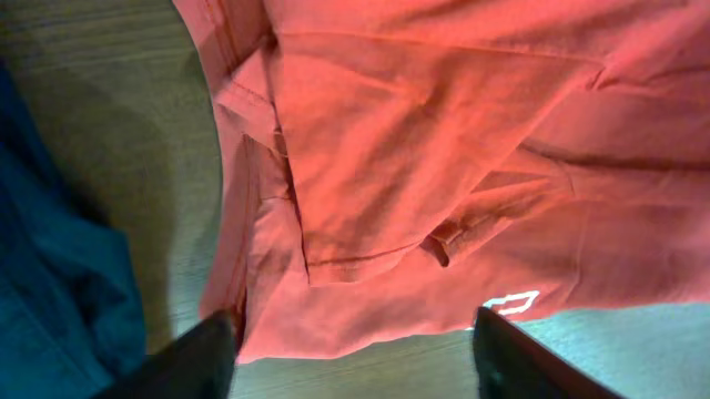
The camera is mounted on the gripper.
right or left: to end up in the horizontal centre of the frame, which way does the navy garment seen at (72, 327) move?
=> Right
Image question: is the red cloth seen at (464, 139) up or down from the navy garment seen at (72, 327)?
=> Up
The red cloth seen at (464, 139) is the target. Which way does the navy garment seen at (72, 327) have to move in the image to reach it, right or left?
=> Right
